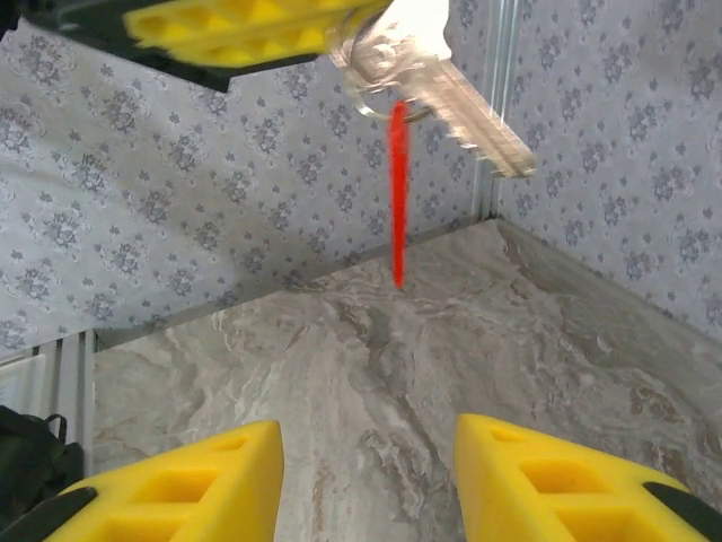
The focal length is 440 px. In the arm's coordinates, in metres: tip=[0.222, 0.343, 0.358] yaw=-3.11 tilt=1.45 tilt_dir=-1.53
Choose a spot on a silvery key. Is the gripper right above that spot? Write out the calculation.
Silvery key: at (451, 96)
Going straight down, the gripper lands: below the picture
Gap right in the picture ≈ 0.021 m
Gap up in the picture ≈ 0.035 m
Picture right, in the arm's axes = (cos(yaw), sin(yaw)) = (cos(-3.11), sin(-3.11)) = (-1.000, -0.032)
Picture up, in the arm's axes = (-sin(yaw), cos(yaw)) = (0.032, -1.000)
Move = gap right × picture right + gap up × picture up = 0.021 × (-1.000, -0.032) + 0.035 × (0.032, -1.000) = (-0.020, -0.036) m
New position = tip + move = (0.222, 0.343) + (-0.020, -0.036) = (0.202, 0.307) m
Length of the move = √((-0.020)² + (-0.036)²) = 0.041 m
Lined up (within 0.02 m)? 0.041 ≥ 0.02, so no
